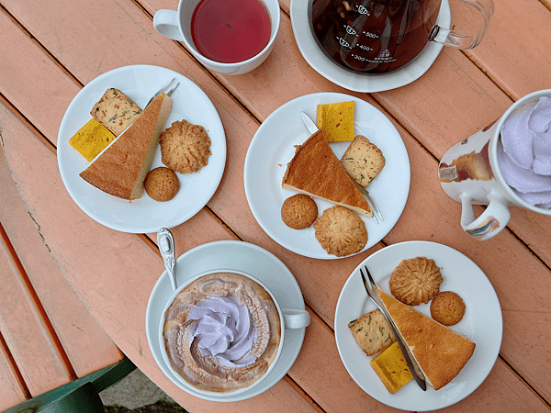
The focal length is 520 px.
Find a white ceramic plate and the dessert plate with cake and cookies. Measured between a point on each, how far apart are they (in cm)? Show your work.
White ceramic plate: at (145, 205), depth ≈ 54.7 cm
Dessert plate with cake and cookies: at (141, 150), depth ≈ 53.5 cm
Gap across the image ≈ 5.6 cm
Depth gap = 54.7 - 53.5 = 1.2 cm
Straight-line distance = √(gap across the image² + depth gap²) = √(5.6² + 1.2²) = 5.7 cm
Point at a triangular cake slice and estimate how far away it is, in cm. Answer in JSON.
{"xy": [130, 153], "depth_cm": 53.6}
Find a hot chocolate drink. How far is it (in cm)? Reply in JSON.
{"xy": [222, 332], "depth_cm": 44.7}
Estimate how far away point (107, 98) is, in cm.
53.9
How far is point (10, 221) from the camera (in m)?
0.668
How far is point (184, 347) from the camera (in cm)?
46.0
